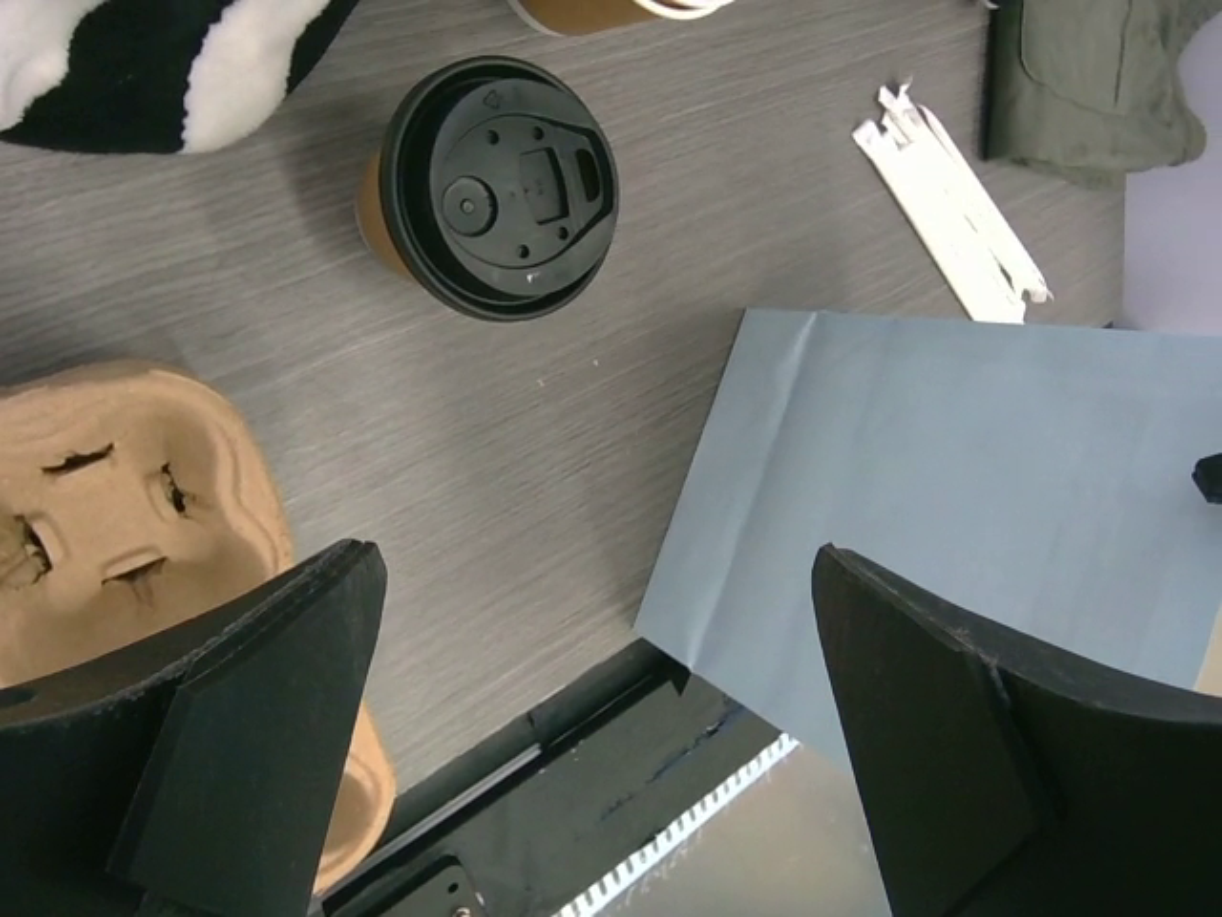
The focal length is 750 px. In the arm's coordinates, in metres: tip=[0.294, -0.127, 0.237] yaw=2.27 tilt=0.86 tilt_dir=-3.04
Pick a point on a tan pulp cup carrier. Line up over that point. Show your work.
Tan pulp cup carrier: pixel (142, 514)
Spot straight below the gripper: (326, 418)
Error right in the picture ≈ -0.075 m
Error up in the picture ≈ -0.025 m
Picture right, in the arm's axes = (cos(yaw), sin(yaw)) = (cos(2.27), sin(2.27)) = (-0.644, 0.765)
Picture up, in the arm's axes = (-sin(yaw), cos(yaw)) = (-0.765, -0.644)
Move = error right × picture right + error up × picture up = -0.075 × (-0.644, 0.765) + (-0.025) × (-0.765, -0.644) = (0.067, -0.041) m
New position = tip + move = (0.294, -0.127) + (0.067, -0.041) = (0.361, -0.168) m
Length of the move = √(0.067² + (-0.041)²) = 0.079 m
Already lined up (within 0.02 m)? 0.079 ≥ 0.02, so no
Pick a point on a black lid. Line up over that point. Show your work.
Black lid: pixel (499, 167)
Spot straight below the gripper: (326, 418)
Error right in the picture ≈ 0.037 m
Error up in the picture ≈ 0.094 m
Picture right, in the arm's axes = (cos(yaw), sin(yaw)) = (cos(2.27), sin(2.27)) = (-0.644, 0.765)
Picture up, in the arm's axes = (-sin(yaw), cos(yaw)) = (-0.765, -0.644)
Move = error right × picture right + error up × picture up = 0.037 × (-0.644, 0.765) + 0.094 × (-0.765, -0.644) = (-0.096, -0.032) m
New position = tip + move = (0.294, -0.127) + (-0.096, -0.032) = (0.198, -0.159) m
Length of the move = √((-0.096)² + (-0.032)²) = 0.101 m
Already lined up (within 0.02 m)? 0.101 ≥ 0.02, so no
